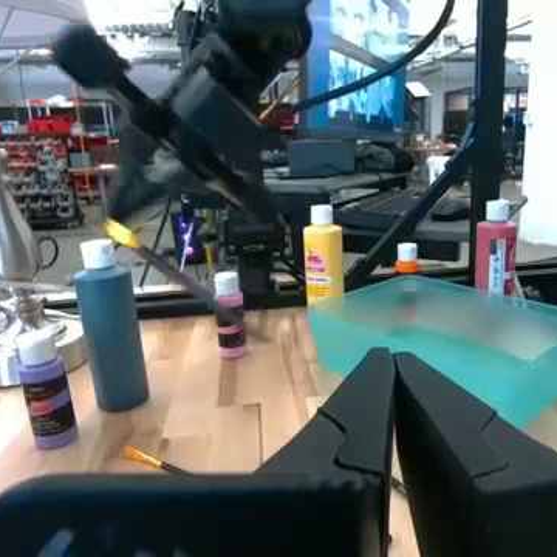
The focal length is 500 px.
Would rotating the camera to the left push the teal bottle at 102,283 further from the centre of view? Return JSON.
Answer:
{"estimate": "no"}
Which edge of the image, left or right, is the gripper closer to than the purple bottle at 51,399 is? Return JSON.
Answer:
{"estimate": "right"}
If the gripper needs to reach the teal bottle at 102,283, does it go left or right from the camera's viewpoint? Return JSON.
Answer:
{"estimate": "left"}
